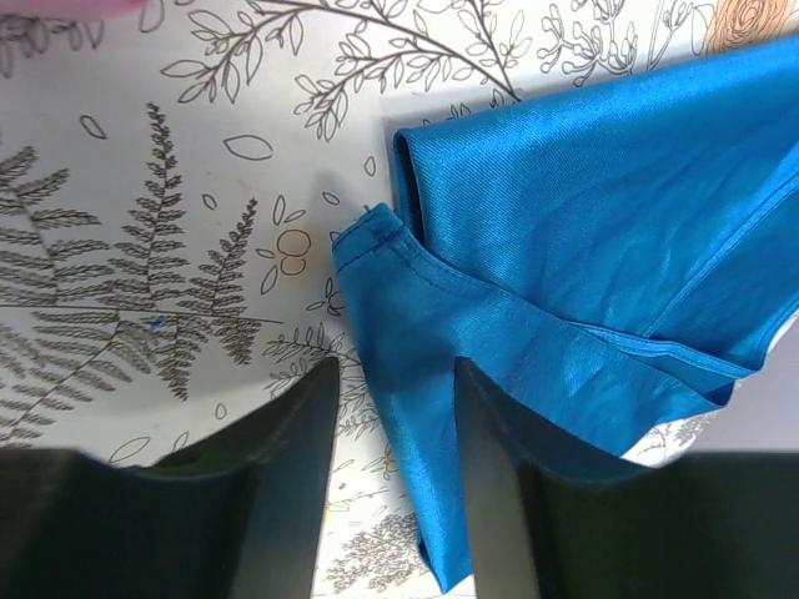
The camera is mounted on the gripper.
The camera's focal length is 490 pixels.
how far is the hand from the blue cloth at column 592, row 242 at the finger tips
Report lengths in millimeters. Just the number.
84
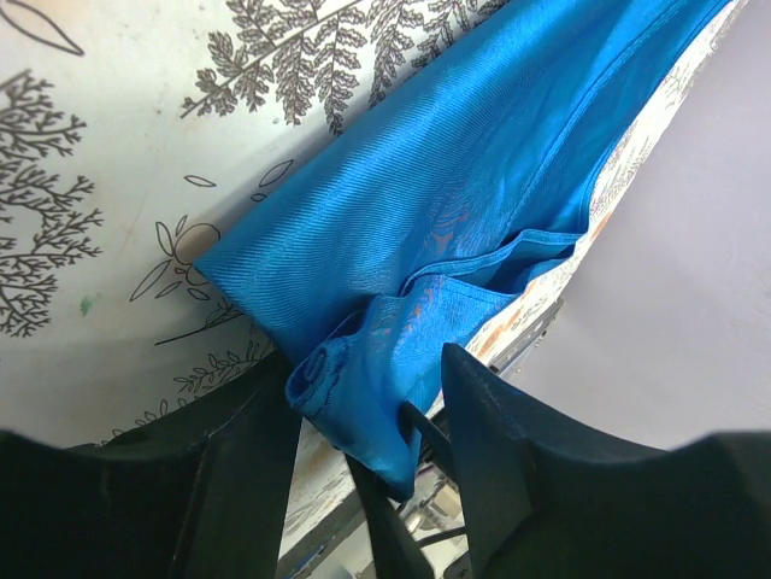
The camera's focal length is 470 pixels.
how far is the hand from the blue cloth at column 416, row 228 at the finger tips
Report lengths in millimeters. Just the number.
41
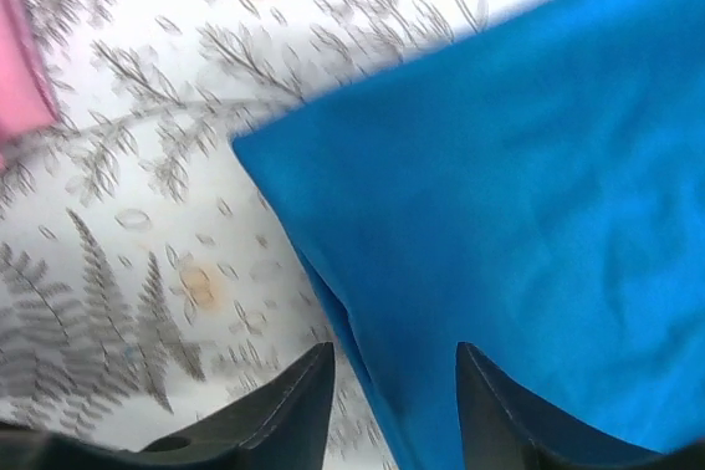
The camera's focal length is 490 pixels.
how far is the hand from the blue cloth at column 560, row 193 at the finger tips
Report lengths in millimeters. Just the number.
73
